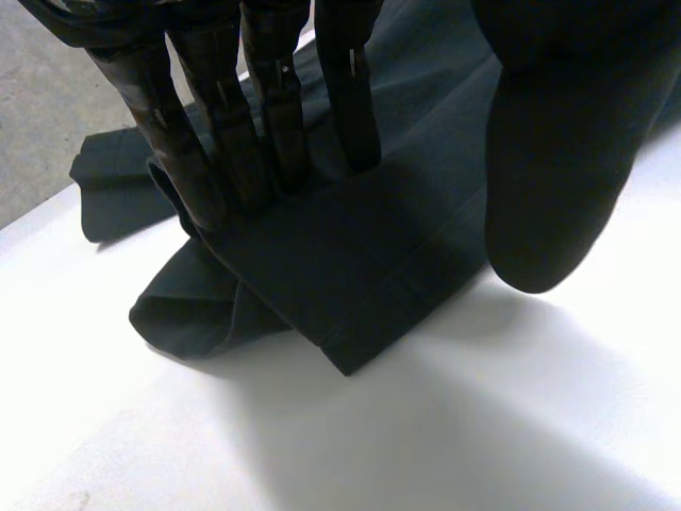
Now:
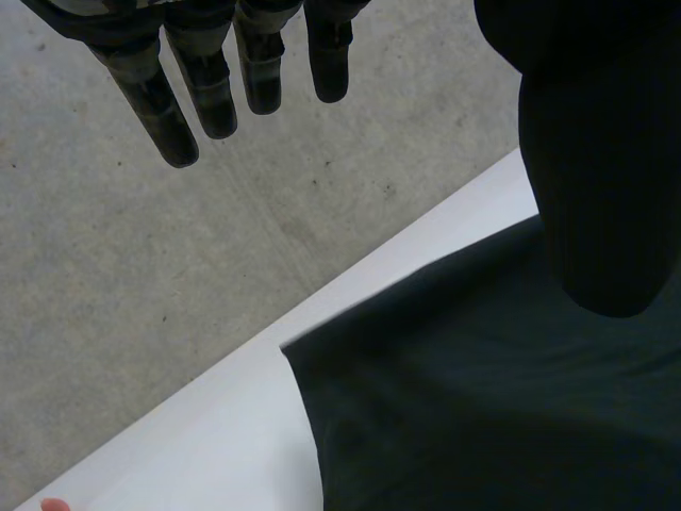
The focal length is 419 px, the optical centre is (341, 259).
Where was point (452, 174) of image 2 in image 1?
out of view
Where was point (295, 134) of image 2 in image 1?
out of view
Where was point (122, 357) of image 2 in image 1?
out of view
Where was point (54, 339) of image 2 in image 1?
out of view
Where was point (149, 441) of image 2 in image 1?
[2, 247]
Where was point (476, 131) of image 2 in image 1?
out of view
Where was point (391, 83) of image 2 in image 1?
out of view
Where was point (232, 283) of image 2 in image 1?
[82, 93]
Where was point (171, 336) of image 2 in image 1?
[12, 149]
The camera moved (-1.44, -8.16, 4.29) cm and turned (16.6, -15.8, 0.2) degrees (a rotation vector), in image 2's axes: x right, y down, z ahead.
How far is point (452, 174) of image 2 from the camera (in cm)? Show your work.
Match in image 1: out of view, so can't triangulate
Depth ≈ 78.9 cm
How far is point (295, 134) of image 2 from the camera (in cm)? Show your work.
Match in image 1: out of view, so can't triangulate
Depth ≈ 67.6 cm
